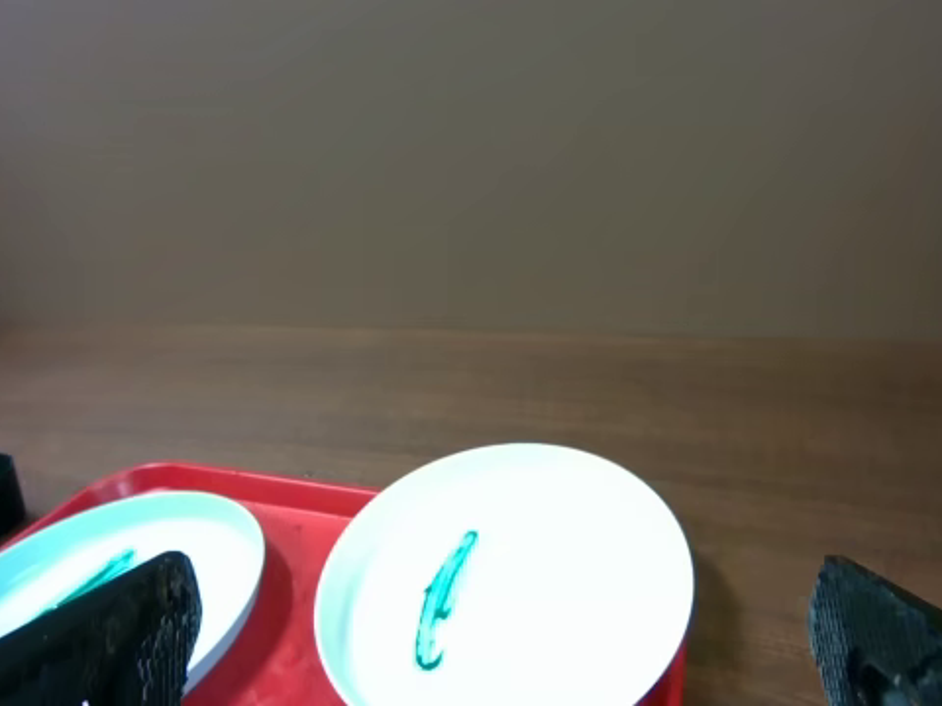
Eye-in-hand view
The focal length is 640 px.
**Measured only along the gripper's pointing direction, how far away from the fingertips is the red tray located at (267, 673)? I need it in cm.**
14.0

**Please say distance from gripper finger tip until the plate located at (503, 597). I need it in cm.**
24.5

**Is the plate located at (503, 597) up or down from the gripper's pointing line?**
down

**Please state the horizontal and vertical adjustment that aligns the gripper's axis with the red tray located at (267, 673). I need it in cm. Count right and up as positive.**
[-11.5, -19.8]

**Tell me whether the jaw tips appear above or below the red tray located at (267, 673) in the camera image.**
above

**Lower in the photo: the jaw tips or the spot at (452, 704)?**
the spot at (452, 704)

